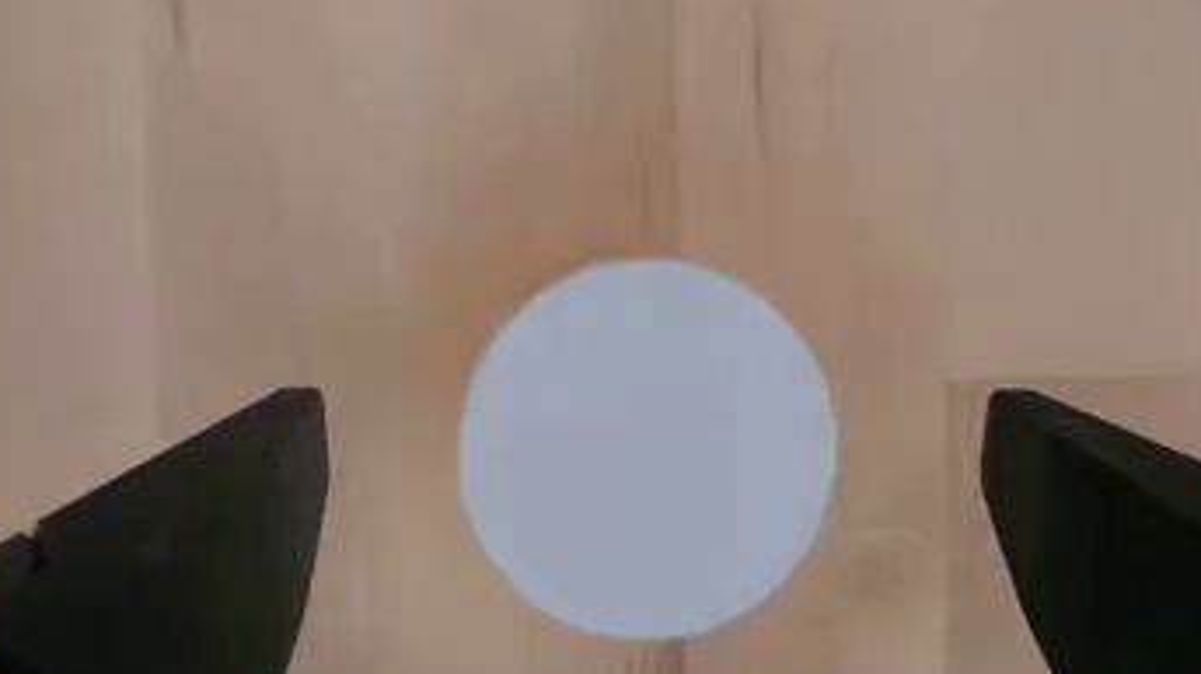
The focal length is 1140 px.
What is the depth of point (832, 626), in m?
0.20
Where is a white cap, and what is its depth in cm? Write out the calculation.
Position in the image: (651, 406)
Edges: (649, 260), (649, 637)
Apparent size = 637 − 260 = 377 px
Physical size ≈ 4.4 cm
Distance = focal length × physical size / apparent size = 1140 × 4.4 / 377 = 13.3 cm
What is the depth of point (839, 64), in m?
0.20
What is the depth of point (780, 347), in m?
0.13
